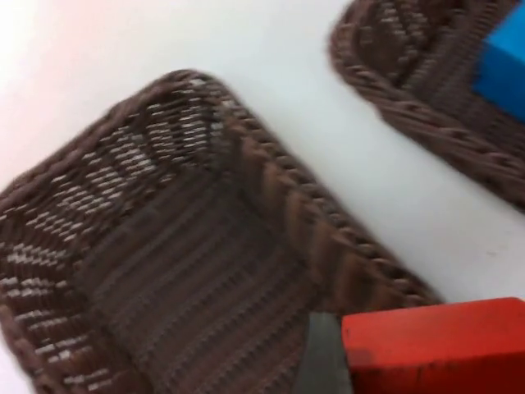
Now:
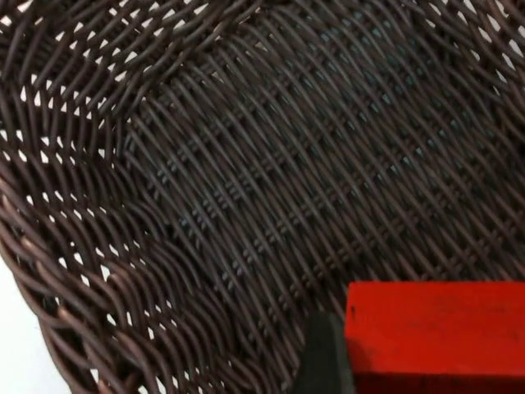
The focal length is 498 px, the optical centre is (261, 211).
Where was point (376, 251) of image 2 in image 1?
[227, 325]
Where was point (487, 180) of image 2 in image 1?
[285, 278]
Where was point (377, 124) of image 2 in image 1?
[224, 250]
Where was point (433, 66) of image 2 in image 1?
[253, 216]
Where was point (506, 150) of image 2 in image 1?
[294, 260]
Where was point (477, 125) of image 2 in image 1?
[278, 247]
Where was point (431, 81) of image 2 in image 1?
[252, 224]
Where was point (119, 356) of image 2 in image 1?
out of view
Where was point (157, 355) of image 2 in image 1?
out of view
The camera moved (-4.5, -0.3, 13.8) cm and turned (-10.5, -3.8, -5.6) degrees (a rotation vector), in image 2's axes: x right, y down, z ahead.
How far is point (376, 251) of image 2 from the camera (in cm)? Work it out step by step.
Same point in image 1: (227, 325)
Lens distortion: small
Without the rotation = (227, 325) rotated by (10.5, 3.8, 5.6) degrees = (254, 230)
Disparity in x = 254 - 376 = -122 px
Pixels from centre = 254 - 261 = -7 px
Depth = (focal length · move right - pixels from centre · move ahead) / disparity = (498 · (-4.5) - (-7) · 13.8) / (-122) = (-2241 - (-96.6)) / (-122) = -2144.4 / (-122) = 17.6 cm
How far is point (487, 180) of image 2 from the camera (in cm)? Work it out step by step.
Same point in image 1: (285, 278)
Lens distortion: small
Without the rotation = (285, 278) rotated by (10.5, 3.8, 5.6) degrees = (316, 190)
Disparity in x = 316 - 487 = -171 px
Pixels from centre = 316 - 261 = 55 px
Depth = (focal length · move right - pixels from centre · move ahead) / disparity = (498 · (-4.5) - 55 · 13.8) / (-171) = (-2241 - 759) / (-171) = -3000 / (-171) = 17.5 cm
